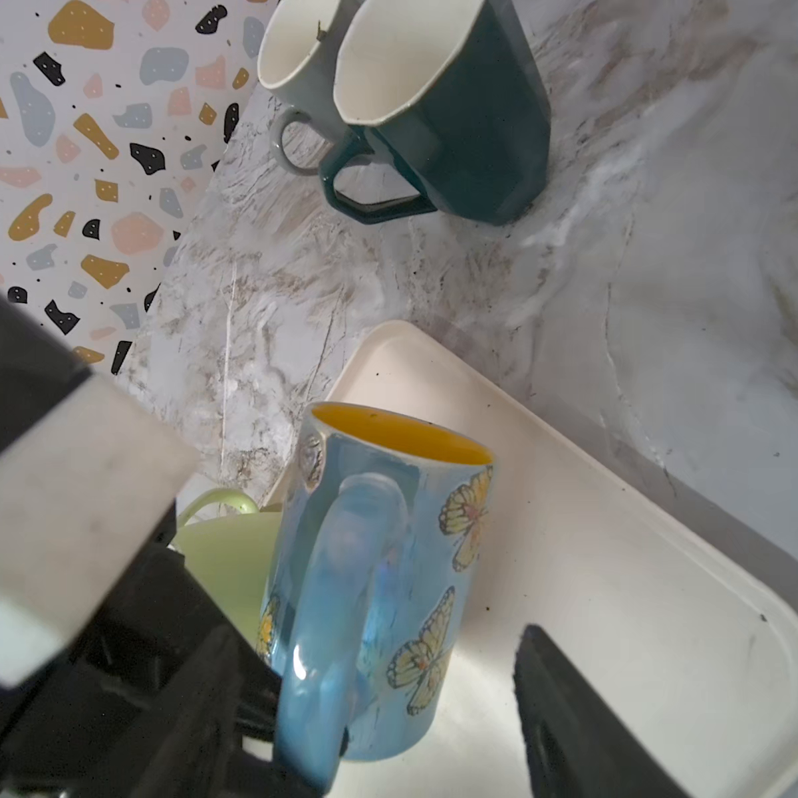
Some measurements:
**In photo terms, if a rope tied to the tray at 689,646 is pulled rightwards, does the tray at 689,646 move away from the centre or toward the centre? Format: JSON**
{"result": "away from the centre"}

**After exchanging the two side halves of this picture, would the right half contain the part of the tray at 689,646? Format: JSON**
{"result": "no"}

